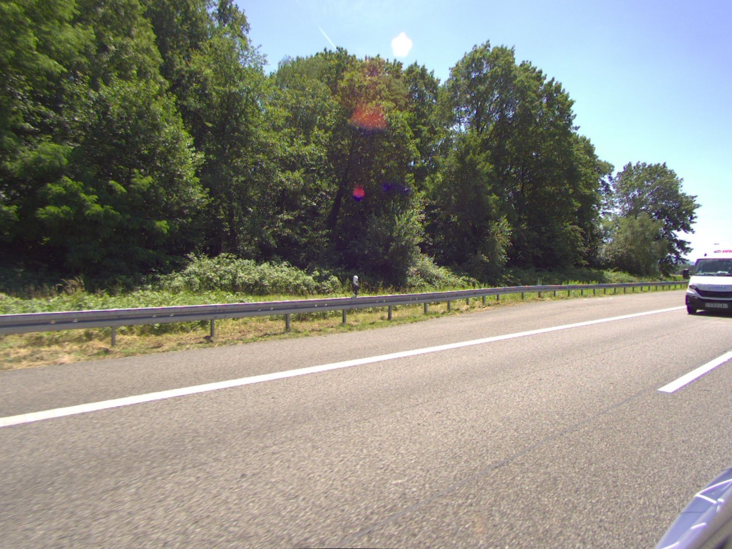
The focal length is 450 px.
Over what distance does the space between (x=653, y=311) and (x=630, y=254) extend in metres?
66.4

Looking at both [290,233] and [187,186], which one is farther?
[290,233]

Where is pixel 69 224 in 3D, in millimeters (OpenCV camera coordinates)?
(-14452, -2323, 21526)

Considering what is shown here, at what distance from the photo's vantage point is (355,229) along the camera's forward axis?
3693 centimetres

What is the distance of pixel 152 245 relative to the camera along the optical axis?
25.6 meters

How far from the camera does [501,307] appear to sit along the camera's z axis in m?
18.5

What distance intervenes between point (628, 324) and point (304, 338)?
869 centimetres

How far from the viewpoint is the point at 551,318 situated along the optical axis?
14.1 meters

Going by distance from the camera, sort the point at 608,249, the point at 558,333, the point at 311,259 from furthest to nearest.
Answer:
the point at 608,249 > the point at 311,259 > the point at 558,333

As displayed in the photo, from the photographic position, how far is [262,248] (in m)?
37.0

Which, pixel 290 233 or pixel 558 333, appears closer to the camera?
pixel 558 333

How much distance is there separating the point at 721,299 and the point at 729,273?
1107 mm

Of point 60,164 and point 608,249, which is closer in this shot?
point 60,164

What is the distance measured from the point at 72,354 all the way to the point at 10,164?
18469 mm

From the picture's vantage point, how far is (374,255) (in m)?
31.2

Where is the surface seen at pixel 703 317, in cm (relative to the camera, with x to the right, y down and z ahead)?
(1071, 131, 1496)

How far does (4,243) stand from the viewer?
881 inches

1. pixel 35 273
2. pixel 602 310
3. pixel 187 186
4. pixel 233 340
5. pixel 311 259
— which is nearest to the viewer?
pixel 233 340

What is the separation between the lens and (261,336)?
9.89 metres

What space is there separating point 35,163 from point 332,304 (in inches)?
705

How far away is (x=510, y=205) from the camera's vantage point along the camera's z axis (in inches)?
1949

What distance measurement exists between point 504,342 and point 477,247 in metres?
40.7

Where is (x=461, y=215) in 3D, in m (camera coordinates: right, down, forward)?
(9.42, -5.65, 45.36)
